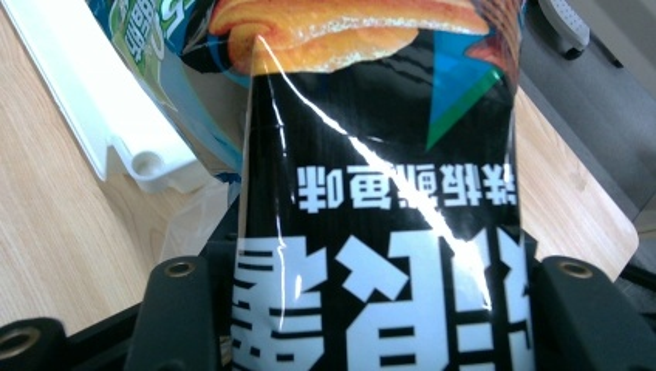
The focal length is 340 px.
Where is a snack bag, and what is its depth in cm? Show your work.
Location: (370, 192)
Edges: (243, 190), (513, 180)
Size in pixels = √((513 − 243)² + (190 − 180)²) = 270 px
Physical size ≈ 5.1 cm
Depth = focal length × physical size ÷ size in pixels = 340 × 5.1 ÷ 270 = 6.4 cm
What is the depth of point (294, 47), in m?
0.061
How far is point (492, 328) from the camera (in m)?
0.060
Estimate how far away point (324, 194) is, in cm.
6.0
